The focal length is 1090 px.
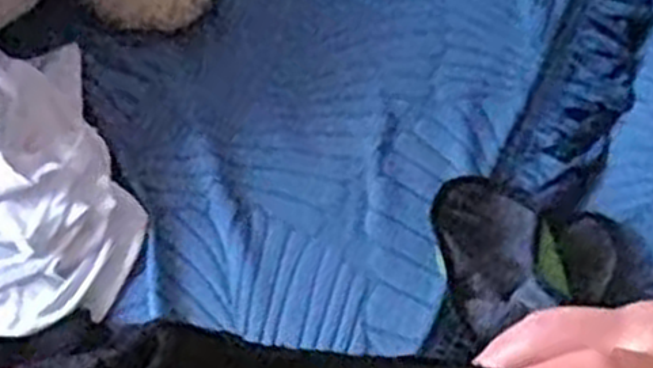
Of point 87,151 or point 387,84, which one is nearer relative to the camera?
point 87,151

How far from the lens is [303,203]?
0.768 metres

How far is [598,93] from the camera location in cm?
86.9

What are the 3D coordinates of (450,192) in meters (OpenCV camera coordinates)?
(0.087, 0.006, 0.780)

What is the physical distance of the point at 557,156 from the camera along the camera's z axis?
2.681 ft

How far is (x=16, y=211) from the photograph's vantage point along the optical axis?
718 millimetres

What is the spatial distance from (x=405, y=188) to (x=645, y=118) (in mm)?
204

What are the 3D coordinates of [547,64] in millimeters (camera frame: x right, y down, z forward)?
(173, -94, 864)

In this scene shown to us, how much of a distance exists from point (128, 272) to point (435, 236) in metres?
0.211

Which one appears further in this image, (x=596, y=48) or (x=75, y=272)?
(x=596, y=48)

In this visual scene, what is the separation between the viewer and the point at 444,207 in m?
0.771

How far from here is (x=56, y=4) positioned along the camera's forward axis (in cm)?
84.8

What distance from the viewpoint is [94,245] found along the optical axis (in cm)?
74.2

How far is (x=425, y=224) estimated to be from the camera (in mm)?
761

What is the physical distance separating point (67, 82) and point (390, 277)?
280 mm

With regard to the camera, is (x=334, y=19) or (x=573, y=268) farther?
(x=334, y=19)

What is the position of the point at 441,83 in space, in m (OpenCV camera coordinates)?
(0.088, -0.077, 0.841)

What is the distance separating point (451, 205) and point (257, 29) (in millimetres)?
221

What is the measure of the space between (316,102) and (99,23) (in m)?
0.185

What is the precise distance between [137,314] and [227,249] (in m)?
0.078

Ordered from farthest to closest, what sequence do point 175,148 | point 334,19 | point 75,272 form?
point 334,19 > point 175,148 > point 75,272

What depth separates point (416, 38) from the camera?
2.835 ft

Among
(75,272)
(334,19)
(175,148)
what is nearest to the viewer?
(75,272)
